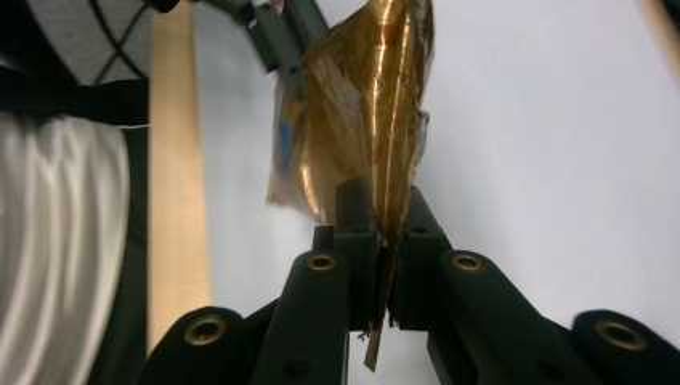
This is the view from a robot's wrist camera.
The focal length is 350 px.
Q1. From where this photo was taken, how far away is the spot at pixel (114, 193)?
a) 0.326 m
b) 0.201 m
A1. a

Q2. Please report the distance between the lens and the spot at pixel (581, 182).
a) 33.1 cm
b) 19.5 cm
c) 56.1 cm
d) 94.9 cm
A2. a

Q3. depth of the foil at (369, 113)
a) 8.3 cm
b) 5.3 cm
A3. a

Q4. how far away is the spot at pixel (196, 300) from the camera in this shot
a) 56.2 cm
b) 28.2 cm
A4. b

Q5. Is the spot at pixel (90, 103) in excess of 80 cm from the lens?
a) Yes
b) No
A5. b

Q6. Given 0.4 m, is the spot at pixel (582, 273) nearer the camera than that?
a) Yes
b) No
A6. a

